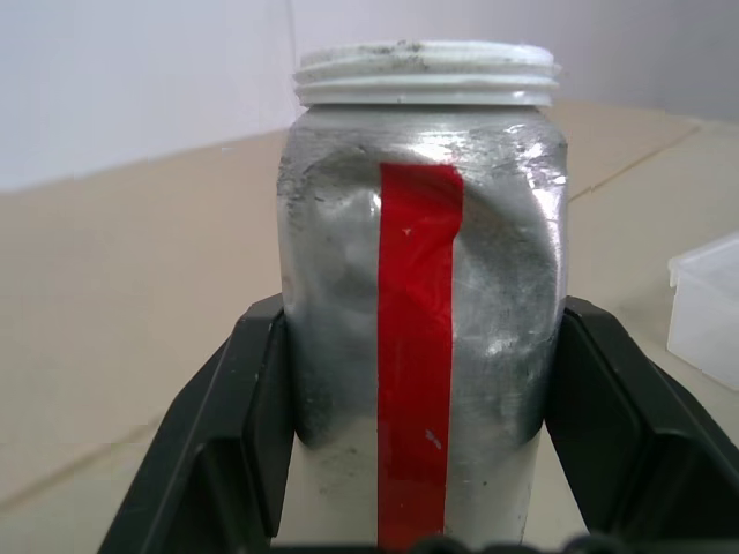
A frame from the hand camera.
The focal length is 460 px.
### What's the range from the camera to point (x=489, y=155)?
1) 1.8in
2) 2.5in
2

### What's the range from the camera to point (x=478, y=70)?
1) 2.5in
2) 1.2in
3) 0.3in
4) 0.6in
1

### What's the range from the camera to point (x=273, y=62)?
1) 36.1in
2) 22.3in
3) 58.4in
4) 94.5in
2

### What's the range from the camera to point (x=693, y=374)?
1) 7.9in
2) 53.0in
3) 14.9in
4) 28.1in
1

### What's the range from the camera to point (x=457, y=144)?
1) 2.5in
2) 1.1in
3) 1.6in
1

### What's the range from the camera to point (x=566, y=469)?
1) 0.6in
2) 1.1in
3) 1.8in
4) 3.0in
4

